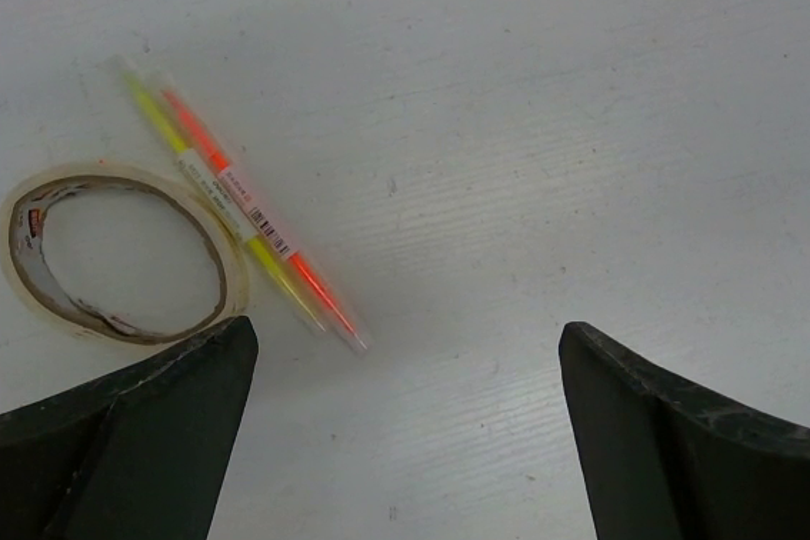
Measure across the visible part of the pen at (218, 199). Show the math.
Real size ~ 14.6 cm
Edge pixels: (123, 74), (318, 331)
Size in the image = sqrt((318 - 123)**2 + (331 - 74)**2) = 323 px
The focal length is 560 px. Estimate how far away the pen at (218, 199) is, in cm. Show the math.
Depth = focal length * real size / size in the image = 560 * 14.6 / 323 = 25.3 cm
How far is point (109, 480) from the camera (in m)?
0.085
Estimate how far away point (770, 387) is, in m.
0.273
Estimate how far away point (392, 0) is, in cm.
26.1
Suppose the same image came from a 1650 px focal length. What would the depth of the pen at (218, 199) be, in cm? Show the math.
Depth = focal length * real size / size in the image = 1650 * 14.6 / 323 = 74.6 cm
